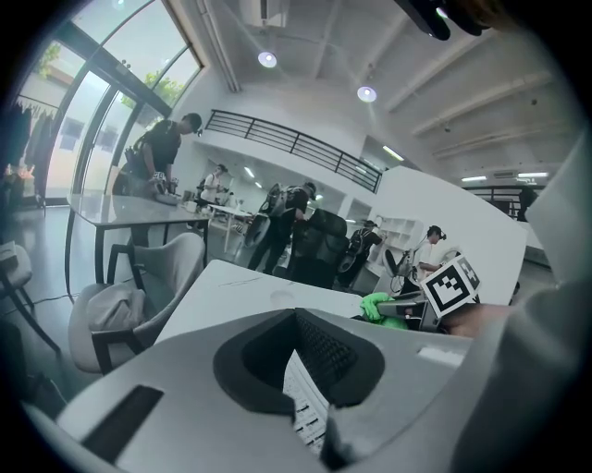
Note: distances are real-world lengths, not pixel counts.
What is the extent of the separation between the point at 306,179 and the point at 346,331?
14.504ft

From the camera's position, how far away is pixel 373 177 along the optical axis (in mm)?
4077

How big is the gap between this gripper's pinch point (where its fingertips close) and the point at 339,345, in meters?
0.047

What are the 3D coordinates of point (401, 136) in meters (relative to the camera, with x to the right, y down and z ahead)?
(3.947, -3.783, 3.732)

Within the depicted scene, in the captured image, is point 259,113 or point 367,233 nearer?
point 367,233

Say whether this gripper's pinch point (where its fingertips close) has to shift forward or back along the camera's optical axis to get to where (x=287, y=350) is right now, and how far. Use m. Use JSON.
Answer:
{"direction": "back", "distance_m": 0.028}

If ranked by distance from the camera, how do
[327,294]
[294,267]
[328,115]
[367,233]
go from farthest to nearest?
[328,115] → [367,233] → [294,267] → [327,294]

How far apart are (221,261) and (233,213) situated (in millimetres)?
1993

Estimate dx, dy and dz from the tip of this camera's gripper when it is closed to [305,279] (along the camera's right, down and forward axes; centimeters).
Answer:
(7.8, 28.7, 100.7)

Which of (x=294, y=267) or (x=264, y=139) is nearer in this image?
(x=294, y=267)

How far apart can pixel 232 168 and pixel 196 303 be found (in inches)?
227.19

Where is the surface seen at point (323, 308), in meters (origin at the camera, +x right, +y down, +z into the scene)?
(0.094, 0.236, 0.437)

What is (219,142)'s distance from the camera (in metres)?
3.432

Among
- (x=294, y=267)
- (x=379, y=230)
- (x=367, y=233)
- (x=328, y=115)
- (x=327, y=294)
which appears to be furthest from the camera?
(x=328, y=115)

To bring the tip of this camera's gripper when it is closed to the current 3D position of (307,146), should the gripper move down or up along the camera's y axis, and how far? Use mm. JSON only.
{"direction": "up", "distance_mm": 2827}

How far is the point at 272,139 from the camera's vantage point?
3.656 m

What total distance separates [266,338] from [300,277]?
3.505 feet

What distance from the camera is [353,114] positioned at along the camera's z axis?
3583 mm

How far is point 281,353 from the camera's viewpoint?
7.8cm

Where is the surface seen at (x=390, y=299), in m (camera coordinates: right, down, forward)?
(0.207, 0.134, 0.254)

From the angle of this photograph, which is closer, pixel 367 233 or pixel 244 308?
pixel 244 308

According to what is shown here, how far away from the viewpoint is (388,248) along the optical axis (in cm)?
272.4

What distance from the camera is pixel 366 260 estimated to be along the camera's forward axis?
9.807 ft

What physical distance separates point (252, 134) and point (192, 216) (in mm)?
3941

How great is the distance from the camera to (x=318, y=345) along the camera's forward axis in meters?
0.073

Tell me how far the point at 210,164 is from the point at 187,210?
16.041 ft

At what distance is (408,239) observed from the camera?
2291mm
